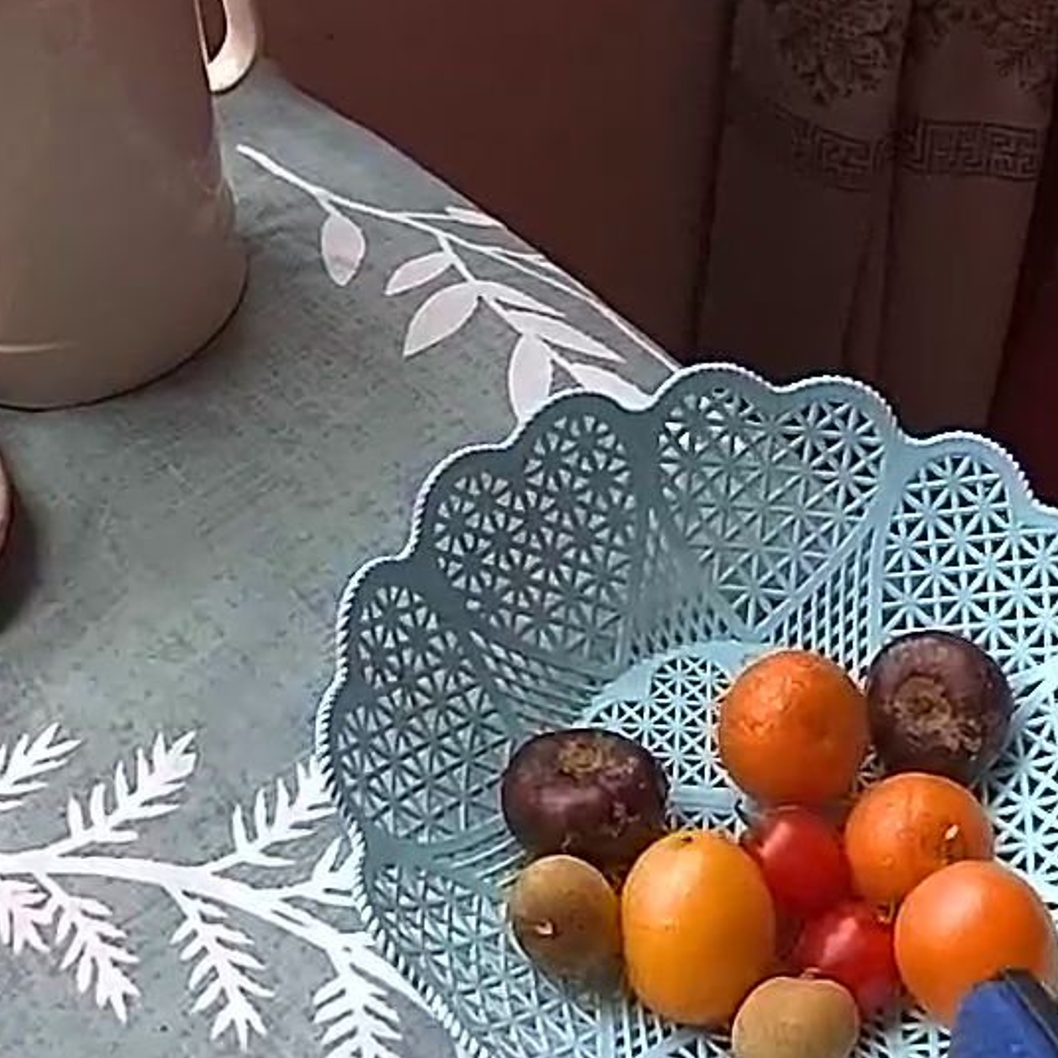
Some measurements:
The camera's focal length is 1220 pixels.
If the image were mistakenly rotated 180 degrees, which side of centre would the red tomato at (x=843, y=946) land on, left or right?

left

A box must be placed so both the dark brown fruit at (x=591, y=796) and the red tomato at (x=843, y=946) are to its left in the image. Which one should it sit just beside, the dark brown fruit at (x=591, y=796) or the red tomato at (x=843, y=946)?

the red tomato

